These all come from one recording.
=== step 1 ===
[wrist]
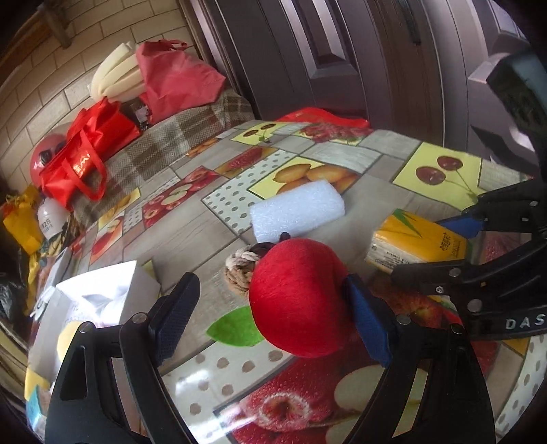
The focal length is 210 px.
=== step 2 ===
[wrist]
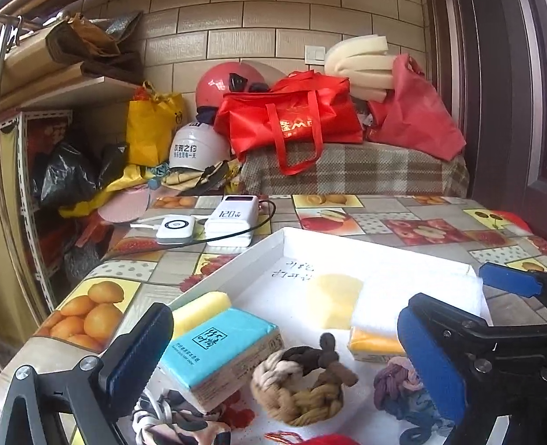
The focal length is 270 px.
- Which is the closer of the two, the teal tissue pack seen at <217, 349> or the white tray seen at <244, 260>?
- The teal tissue pack
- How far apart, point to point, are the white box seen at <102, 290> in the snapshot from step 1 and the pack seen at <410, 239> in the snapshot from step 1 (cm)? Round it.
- About 31 centimetres
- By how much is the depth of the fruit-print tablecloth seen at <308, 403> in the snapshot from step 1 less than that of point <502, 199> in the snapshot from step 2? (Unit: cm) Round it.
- 66 centimetres
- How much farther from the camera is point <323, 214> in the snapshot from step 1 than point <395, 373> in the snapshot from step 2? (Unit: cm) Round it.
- 5 centimetres
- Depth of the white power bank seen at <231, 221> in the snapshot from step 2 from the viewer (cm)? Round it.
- About 40 centimetres
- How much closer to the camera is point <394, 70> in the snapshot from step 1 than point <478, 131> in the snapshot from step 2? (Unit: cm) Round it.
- 41 centimetres
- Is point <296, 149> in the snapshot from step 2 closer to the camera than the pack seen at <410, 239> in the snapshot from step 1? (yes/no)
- No
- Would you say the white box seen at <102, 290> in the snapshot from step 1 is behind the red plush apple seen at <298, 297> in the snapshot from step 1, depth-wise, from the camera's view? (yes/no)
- Yes
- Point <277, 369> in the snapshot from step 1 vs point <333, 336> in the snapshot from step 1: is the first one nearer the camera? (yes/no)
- No
